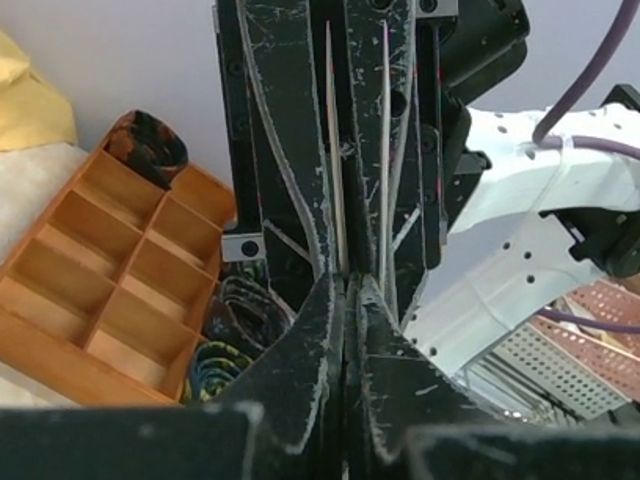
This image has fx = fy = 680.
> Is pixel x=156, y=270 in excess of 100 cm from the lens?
No.
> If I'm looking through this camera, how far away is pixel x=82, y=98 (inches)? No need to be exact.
Its depth is about 33 in.
